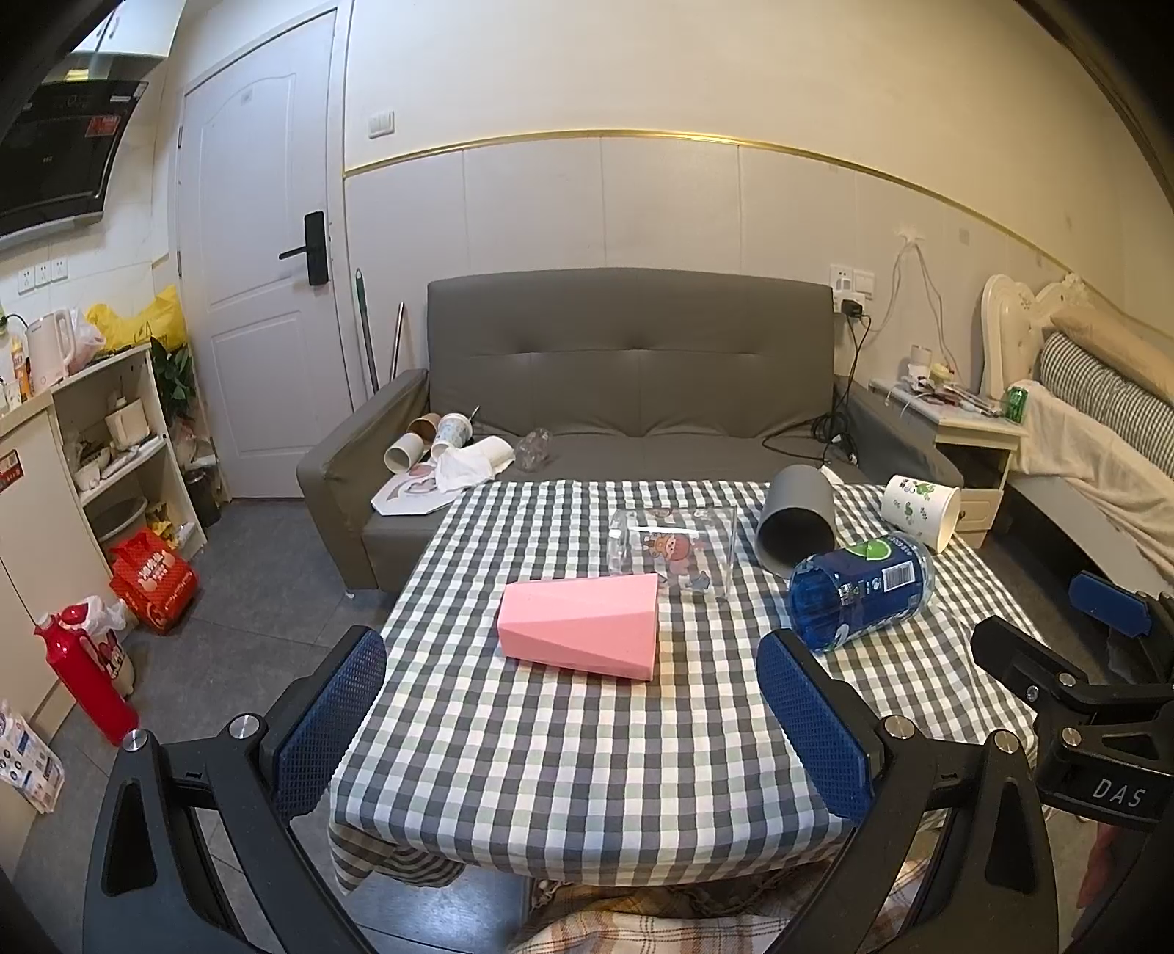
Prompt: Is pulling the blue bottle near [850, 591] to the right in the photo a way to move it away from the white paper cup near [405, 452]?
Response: yes

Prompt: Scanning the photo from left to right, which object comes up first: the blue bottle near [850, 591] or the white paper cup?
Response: the white paper cup

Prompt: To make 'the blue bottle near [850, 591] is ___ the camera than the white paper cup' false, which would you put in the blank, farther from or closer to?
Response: farther from

